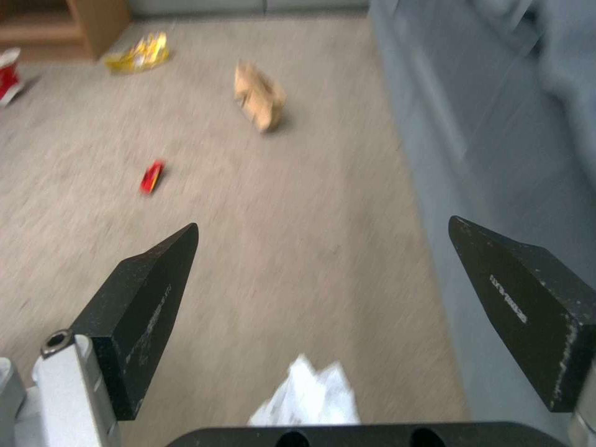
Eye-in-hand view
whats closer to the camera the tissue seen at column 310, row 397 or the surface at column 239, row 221 tissue seen at column 310, row 397
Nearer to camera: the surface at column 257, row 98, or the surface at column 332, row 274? surface at column 332, row 274
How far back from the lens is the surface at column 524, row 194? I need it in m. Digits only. 0.21
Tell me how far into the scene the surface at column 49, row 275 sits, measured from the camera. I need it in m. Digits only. 0.49
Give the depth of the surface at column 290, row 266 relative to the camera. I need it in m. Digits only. 0.46
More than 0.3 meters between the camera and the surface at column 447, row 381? Yes.
